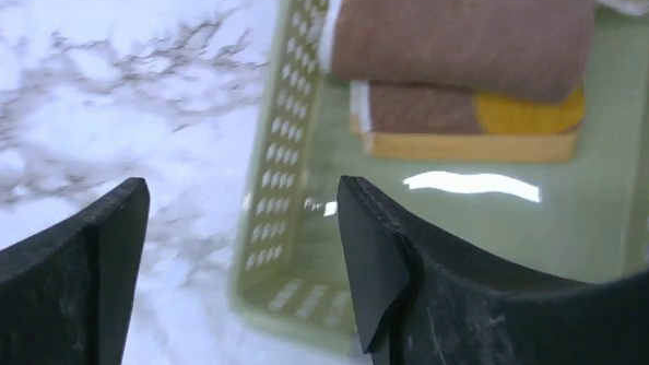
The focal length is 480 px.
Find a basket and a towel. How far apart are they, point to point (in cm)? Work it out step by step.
Basket: pixel (611, 213), depth ≈ 26.2 cm
Towel: pixel (417, 27), depth ≈ 24.5 cm
Gap across the image ≈ 15.2 cm
Depth gap = 26.2 - 24.5 = 1.7 cm
Distance = sqrt(gap across the image^2 + depth gap^2) = sqrt(15.2^2 + 1.7^2) = 15.3 cm
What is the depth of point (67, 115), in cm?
37.8
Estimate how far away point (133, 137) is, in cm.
35.9
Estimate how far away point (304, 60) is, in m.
0.28
